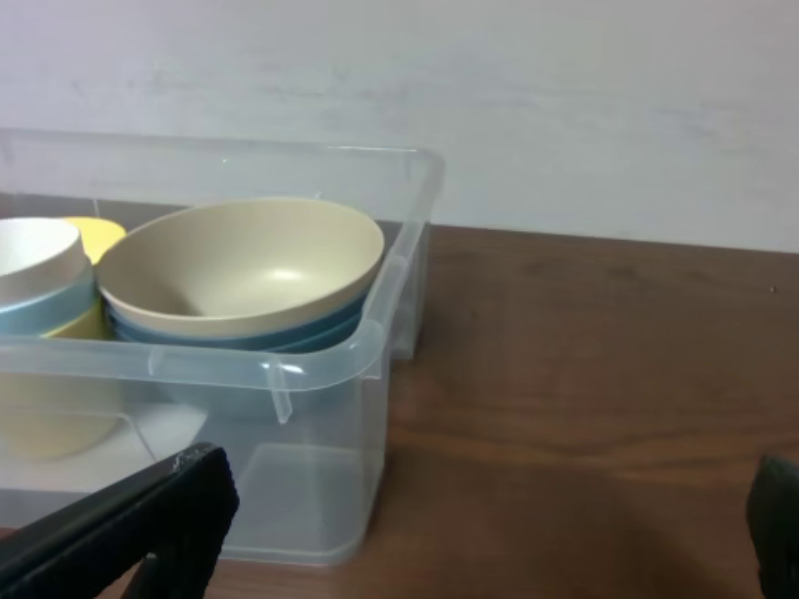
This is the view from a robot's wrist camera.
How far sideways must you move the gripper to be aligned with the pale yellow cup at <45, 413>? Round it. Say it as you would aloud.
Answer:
seventeen centimetres left
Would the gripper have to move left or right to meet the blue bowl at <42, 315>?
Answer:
left
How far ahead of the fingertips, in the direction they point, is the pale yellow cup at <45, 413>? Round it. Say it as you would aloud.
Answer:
ten centimetres
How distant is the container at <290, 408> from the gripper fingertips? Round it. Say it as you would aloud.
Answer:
twelve centimetres
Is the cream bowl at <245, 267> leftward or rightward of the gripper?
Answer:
left
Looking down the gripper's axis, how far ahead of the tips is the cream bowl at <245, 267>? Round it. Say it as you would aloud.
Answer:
thirty centimetres
